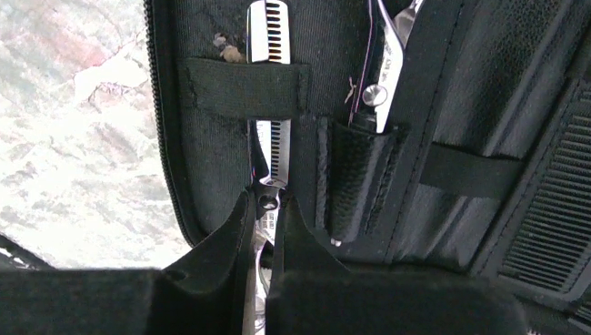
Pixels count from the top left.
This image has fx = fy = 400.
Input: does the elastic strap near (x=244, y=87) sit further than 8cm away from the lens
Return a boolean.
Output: True
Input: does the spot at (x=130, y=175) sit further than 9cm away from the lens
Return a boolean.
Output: True
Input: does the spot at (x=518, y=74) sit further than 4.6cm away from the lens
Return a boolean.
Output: True
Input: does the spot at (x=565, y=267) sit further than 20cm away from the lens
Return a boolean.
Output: False
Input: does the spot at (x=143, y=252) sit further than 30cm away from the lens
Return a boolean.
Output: False
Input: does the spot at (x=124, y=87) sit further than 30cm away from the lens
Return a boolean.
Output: False
